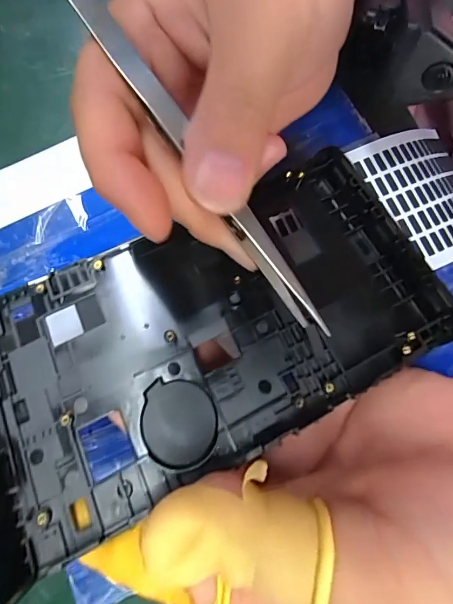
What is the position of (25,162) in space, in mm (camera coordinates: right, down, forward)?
(-104, -73, 185)

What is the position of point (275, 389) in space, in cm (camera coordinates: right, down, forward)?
(1.3, 2.3, 13.0)

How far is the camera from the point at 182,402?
0.13 m

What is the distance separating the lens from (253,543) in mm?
97

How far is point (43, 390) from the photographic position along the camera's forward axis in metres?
0.12

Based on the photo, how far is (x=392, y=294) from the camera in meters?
0.14

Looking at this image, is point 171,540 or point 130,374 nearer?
point 171,540

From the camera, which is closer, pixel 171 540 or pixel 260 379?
pixel 171 540

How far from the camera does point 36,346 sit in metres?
0.13

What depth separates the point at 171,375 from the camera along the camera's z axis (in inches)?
5.06

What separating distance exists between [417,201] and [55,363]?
167 mm

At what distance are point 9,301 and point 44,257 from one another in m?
0.06

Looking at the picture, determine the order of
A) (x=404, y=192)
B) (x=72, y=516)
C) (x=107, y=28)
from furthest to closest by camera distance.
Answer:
(x=404, y=192) > (x=72, y=516) > (x=107, y=28)

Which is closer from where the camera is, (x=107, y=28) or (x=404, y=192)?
(x=107, y=28)

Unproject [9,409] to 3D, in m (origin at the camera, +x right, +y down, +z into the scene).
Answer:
(-0.065, 0.029, 0.123)

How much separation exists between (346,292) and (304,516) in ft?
0.21

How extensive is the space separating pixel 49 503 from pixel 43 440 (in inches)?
0.60

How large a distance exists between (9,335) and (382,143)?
0.585 ft

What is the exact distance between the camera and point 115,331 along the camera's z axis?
129mm

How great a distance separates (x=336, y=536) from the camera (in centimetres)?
9.9

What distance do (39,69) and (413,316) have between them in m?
0.22

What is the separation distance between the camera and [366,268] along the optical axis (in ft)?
0.46

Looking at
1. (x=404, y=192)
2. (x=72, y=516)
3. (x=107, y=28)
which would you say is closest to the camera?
(x=107, y=28)
